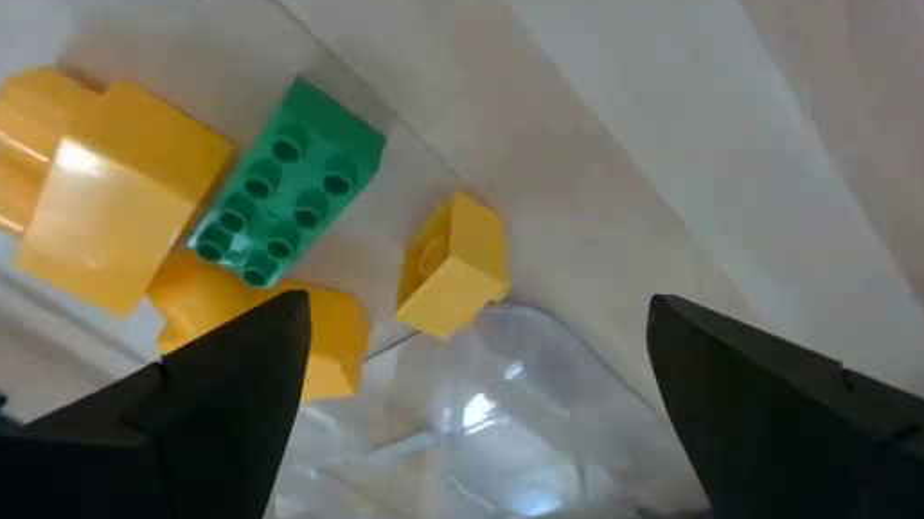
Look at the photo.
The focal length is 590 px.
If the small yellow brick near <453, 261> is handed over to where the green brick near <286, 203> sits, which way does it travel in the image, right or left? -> left
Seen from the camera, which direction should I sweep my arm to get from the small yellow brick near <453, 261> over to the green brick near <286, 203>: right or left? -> left
